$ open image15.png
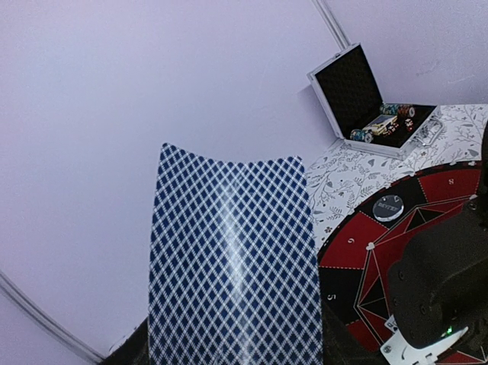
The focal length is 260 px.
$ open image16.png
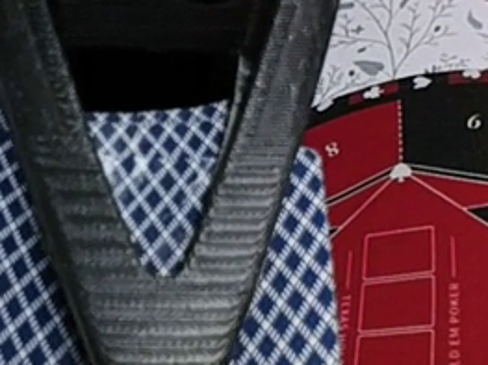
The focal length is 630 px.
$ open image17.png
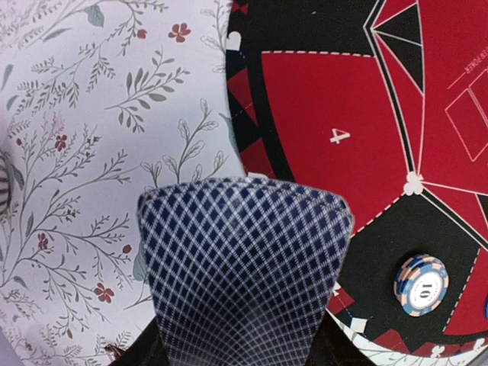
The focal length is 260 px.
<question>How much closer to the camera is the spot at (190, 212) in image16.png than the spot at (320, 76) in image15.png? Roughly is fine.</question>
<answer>51 centimeters.</answer>
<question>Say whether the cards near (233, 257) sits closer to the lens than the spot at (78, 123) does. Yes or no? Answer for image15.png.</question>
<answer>Yes.</answer>
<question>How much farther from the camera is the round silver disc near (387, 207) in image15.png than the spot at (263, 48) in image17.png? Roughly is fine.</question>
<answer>27 centimeters.</answer>
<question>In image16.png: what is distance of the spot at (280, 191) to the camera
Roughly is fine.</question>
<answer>About 9 centimeters.</answer>
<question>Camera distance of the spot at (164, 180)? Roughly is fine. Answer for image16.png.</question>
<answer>About 9 centimeters.</answer>
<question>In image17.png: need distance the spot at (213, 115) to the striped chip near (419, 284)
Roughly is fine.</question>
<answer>About 18 centimeters.</answer>
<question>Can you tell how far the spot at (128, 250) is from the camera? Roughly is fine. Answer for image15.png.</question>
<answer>About 56 centimeters.</answer>
